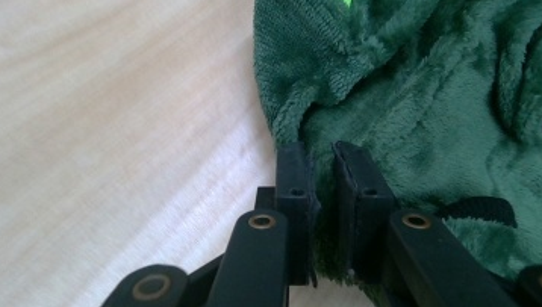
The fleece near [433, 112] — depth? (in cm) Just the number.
10.8
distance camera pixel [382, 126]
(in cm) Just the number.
9.9
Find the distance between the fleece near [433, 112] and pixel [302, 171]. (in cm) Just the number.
5.7
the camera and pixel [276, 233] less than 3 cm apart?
No.
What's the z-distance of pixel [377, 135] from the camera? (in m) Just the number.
0.097
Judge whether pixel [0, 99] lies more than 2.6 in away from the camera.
Yes.
